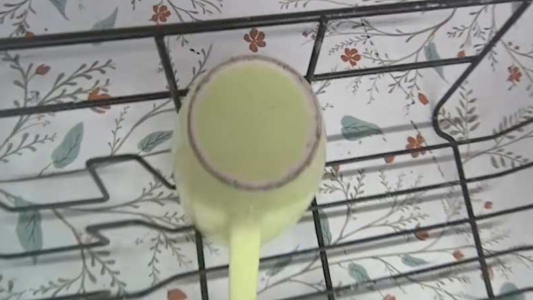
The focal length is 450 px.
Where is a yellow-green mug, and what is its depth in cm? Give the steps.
Position in the image: (248, 124)
Opposite edges: (174, 147), (303, 212)
Size in the image = sqrt((303 - 174)**2 + (212 - 147)**2) = 144 px
True size ~ 5.8 cm
Distance = focal length * true size / size in the image = 450 * 5.8 / 144 = 18.1 cm
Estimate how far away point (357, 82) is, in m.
0.333
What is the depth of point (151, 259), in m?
0.285
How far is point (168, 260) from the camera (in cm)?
28.6
